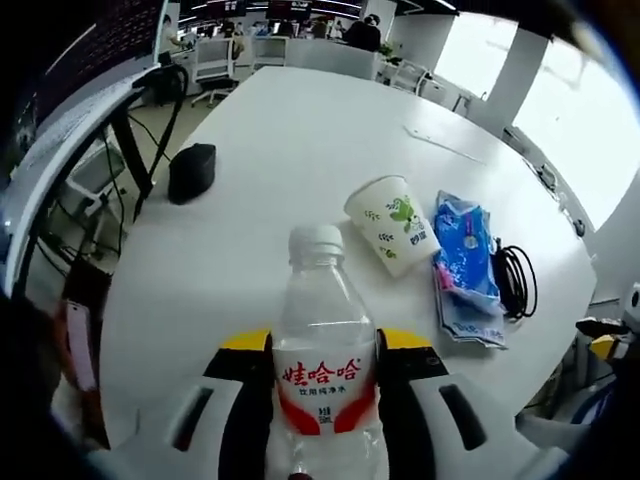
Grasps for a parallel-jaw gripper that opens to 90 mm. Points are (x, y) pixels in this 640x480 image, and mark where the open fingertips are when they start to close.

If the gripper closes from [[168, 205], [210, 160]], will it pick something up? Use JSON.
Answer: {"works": false, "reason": "finger_hits_object"}

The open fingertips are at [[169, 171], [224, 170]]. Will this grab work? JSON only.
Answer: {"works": true}

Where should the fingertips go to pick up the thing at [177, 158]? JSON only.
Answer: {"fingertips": [[163, 180], [220, 181]]}

